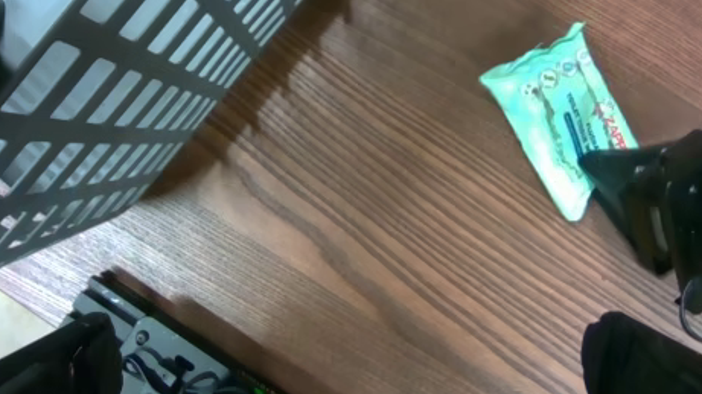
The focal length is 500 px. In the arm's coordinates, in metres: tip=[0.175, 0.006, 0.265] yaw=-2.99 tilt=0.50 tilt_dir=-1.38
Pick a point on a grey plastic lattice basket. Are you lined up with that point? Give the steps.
Grey plastic lattice basket: pixel (55, 85)
Going straight down, the gripper lands at: (364, 225)
Gap right in the image ≈ -0.094 m
Gap up in the image ≈ 0.060 m
Image right, in the arm's axes = (cos(yaw), sin(yaw)) = (cos(-2.99), sin(-2.99)) = (-0.989, -0.151)
Image up, in the arm's axes = (-sin(yaw), cos(yaw)) = (0.151, -0.989)
Move = gap right × image right + gap up × image up = -0.094 × (-0.989, -0.151) + 0.060 × (0.151, -0.989) = (0.102, -0.045) m
Goal = tip + move = (0.175, 0.006) + (0.102, -0.045) = (0.277, -0.039) m
Distance to move = √(0.102² + (-0.045)²) = 0.111 m
Lined up (within 0.02 m)? 0.111 ≥ 0.02, so no
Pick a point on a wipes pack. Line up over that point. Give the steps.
Wipes pack: pixel (548, 88)
Going straight down, the gripper lands at: (364, 225)
Gap right in the image ≈ 0.128 m
Gap up in the image ≈ 0.099 m
Image right, in the arm's axes = (cos(yaw), sin(yaw)) = (cos(-2.99), sin(-2.99)) = (-0.989, -0.151)
Image up, in the arm's axes = (-sin(yaw), cos(yaw)) = (0.151, -0.989)
Move = gap right × image right + gap up × image up = 0.128 × (-0.989, -0.151) + 0.099 × (0.151, -0.989) = (-0.112, -0.117) m
Goal = tip + move = (0.175, 0.006) + (-0.112, -0.117) = (0.063, -0.111) m
Distance to move = √((-0.112)² + (-0.117)²) = 0.162 m
Lined up already (within 0.02 m)? 0.162 ≥ 0.02, so no
